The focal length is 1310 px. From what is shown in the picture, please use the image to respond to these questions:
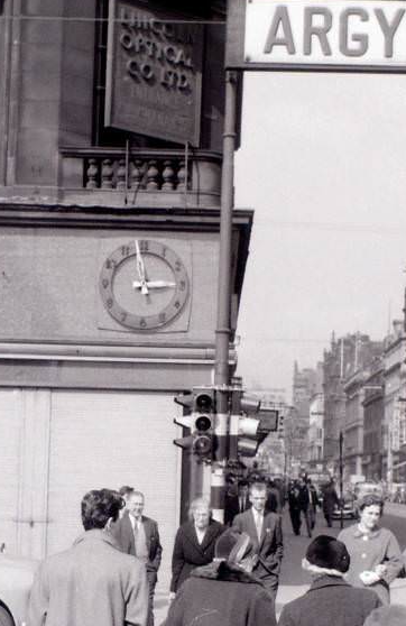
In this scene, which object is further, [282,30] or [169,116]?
[169,116]

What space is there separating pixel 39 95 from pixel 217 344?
22.3ft

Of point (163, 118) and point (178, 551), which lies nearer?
point (178, 551)

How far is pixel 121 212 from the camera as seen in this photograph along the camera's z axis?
21.1 m

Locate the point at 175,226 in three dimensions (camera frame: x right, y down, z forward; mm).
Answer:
(-443, -1396, 21189)

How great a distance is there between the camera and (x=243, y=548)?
277 inches

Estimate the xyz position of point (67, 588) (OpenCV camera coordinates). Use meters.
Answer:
(-0.69, 1.40, 6.56)

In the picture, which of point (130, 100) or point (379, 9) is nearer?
point (379, 9)

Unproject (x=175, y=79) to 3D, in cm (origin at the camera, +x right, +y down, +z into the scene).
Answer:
(-47, -395, 2246)

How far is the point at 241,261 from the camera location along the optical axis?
2607 cm

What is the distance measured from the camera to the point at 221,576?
274 inches

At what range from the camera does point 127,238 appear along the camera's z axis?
21.2m

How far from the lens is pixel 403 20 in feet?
28.0

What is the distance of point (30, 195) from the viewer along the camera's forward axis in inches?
834

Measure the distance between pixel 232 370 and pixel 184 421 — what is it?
542 cm

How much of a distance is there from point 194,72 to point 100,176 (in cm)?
284

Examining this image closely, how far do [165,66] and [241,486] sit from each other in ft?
46.9

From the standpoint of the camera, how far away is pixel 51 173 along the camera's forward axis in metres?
21.3

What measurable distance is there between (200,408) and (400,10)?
28.4 ft

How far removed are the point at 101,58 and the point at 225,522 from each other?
883 centimetres

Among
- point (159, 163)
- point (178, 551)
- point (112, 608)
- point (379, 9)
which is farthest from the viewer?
point (159, 163)

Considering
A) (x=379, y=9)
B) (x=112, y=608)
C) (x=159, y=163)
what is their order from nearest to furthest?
(x=112, y=608) → (x=379, y=9) → (x=159, y=163)

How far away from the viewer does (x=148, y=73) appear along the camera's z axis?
2191cm
